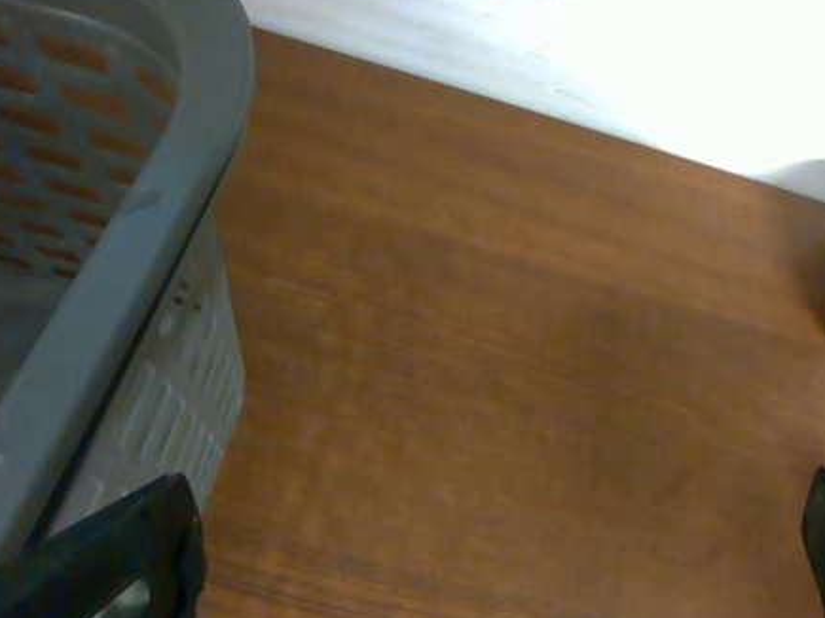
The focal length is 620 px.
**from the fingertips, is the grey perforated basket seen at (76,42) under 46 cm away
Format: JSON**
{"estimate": true}

